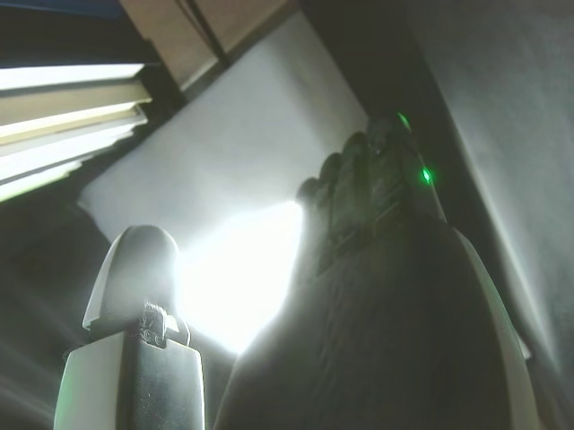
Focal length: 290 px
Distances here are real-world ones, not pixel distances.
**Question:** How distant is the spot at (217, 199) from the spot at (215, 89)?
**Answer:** Estimated: 157 mm.

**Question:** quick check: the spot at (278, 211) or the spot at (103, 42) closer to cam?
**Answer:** I'd say the spot at (103, 42).

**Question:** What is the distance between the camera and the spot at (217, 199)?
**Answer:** Around 462 mm.

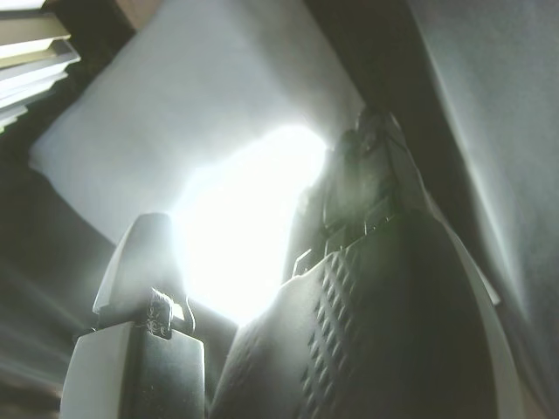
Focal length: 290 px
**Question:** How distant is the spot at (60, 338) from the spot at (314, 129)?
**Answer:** Estimated: 764 mm.

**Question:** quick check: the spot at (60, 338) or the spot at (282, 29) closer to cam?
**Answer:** I'd say the spot at (282, 29).

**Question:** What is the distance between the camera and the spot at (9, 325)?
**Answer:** Around 583 mm.

